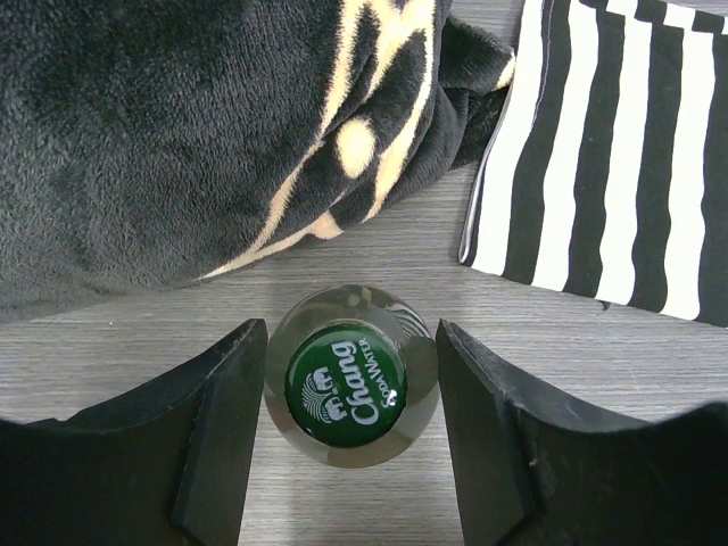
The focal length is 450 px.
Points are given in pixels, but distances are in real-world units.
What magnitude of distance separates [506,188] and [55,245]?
0.23m

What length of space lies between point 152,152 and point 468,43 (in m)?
0.20

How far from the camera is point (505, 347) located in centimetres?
26.2

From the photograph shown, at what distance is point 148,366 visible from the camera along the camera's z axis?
26.3 cm

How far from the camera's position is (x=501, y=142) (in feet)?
0.88

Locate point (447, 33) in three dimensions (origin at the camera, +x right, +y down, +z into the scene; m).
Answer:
(0.050, -0.136, 0.246)

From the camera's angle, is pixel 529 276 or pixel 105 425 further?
pixel 529 276

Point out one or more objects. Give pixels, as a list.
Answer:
- green Chang soda water cap [349, 390]

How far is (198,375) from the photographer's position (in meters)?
0.10

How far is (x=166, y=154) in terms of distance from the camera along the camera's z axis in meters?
0.12

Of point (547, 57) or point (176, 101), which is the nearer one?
point (176, 101)

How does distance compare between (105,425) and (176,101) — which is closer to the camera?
(105,425)

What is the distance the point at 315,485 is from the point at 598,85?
0.30 meters

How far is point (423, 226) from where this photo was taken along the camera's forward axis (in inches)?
10.80

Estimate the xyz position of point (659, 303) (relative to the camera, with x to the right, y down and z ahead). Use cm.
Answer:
(17.6, 1.5, 25.8)

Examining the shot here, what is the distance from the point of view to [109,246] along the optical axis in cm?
13.5

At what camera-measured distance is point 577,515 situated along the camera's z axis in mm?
57

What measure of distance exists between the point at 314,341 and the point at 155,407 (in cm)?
4.8
